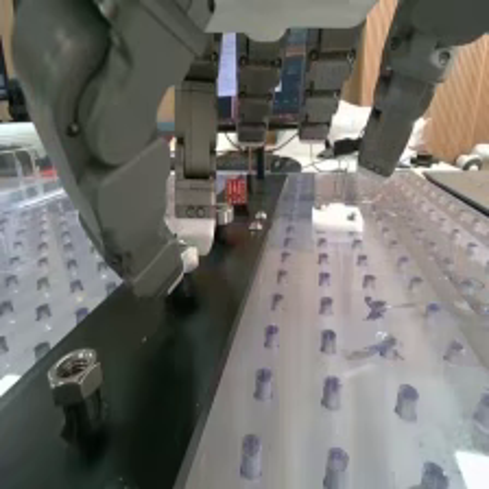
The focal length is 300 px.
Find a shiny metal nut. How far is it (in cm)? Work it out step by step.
Pixel: (77, 376)
Endpoints: (70, 354), (81, 401)
Apparent size = sqrt((81 - 70)^2 + (401 - 354)^2) = 48 px
Physical size: about 1.3 cm
Distance = focal length * physical size / apparent size = 300 * 1.3 / 48 = 8.1 cm
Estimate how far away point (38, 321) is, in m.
0.15
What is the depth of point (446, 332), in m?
0.12
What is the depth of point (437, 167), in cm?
80.9
